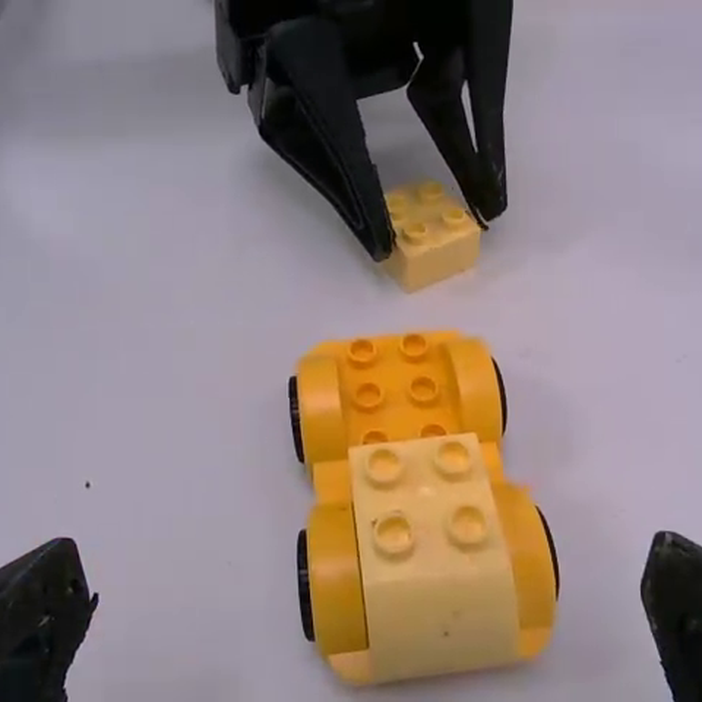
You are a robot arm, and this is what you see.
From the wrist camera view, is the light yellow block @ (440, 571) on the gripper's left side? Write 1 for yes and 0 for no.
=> 0
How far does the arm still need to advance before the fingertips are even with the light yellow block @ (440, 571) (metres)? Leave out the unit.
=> 0.018
